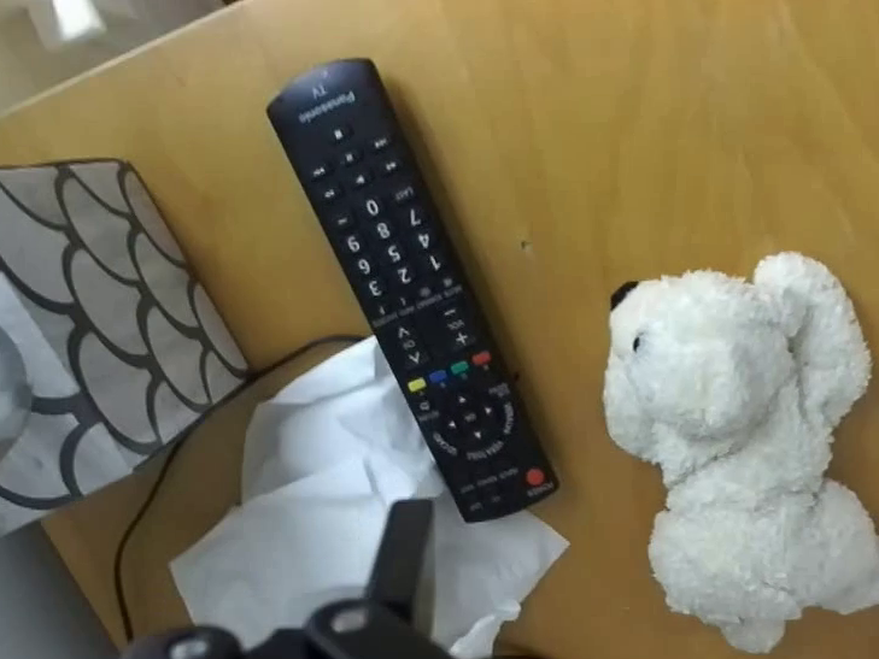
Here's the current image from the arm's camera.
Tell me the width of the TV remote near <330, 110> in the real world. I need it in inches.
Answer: 1.9 in.
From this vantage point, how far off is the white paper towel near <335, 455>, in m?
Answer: 0.400 m.
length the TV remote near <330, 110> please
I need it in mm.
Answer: 212 mm.
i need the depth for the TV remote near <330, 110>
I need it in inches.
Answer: 14.4 in.
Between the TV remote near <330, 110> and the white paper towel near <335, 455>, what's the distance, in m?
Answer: 0.148 m.
